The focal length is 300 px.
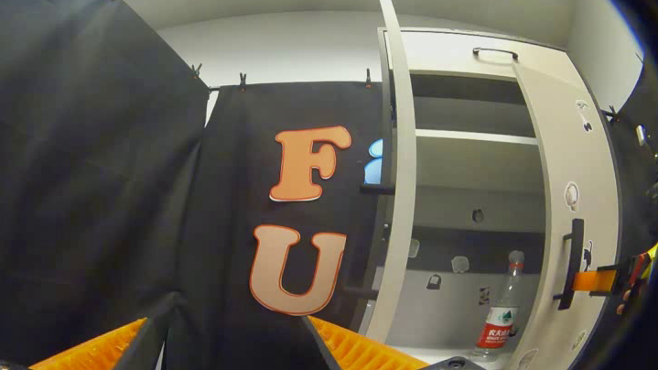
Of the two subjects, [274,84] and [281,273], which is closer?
[281,273]

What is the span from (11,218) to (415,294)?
2.852 feet

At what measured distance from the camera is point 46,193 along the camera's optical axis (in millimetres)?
379

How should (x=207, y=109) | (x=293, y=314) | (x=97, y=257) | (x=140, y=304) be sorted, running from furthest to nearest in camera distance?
(x=207, y=109)
(x=293, y=314)
(x=140, y=304)
(x=97, y=257)

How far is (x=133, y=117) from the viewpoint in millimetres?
639

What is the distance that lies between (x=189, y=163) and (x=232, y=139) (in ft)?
0.623

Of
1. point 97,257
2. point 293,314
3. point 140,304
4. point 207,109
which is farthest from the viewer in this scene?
point 207,109

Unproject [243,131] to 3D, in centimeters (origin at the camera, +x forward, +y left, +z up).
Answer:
(102.1, 30.5, 22.4)

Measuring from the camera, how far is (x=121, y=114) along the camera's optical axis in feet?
1.941

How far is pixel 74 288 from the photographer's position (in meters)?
0.433

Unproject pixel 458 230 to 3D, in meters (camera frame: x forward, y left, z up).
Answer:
(0.652, -0.319, -0.119)

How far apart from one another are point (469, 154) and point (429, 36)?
0.298 meters

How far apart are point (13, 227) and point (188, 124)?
2.343 ft

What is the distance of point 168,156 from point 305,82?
1.993 ft

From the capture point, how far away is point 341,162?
0.946 m

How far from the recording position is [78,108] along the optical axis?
446 millimetres

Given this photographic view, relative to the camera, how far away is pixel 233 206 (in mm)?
937

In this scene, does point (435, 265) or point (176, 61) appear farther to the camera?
point (176, 61)

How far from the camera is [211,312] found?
812mm

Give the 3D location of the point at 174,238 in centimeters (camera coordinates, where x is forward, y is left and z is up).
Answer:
(77.8, 45.6, -19.1)

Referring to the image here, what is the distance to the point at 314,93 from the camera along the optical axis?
1048 mm

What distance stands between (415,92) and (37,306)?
947 millimetres

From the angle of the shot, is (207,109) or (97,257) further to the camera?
(207,109)
